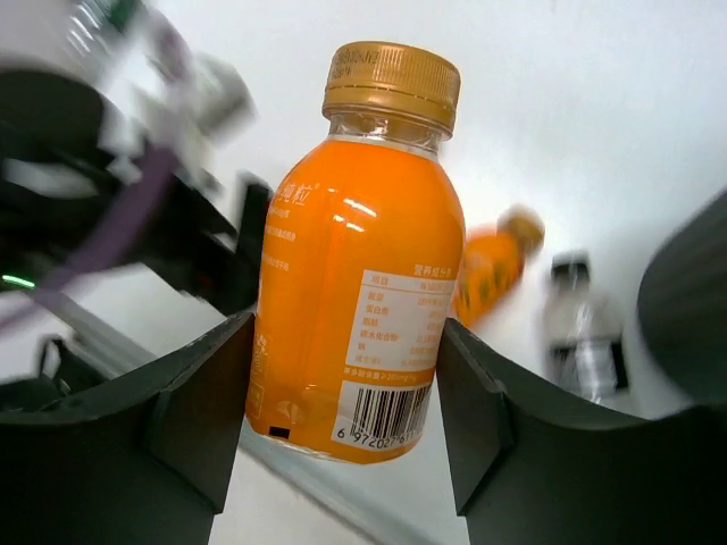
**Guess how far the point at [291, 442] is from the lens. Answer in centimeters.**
11.6 cm

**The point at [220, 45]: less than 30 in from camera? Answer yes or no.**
Yes

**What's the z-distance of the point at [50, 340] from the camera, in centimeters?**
55.4 cm

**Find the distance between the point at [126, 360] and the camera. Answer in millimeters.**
519 mm

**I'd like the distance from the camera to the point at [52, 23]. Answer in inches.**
22.4 in

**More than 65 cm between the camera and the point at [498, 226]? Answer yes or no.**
No

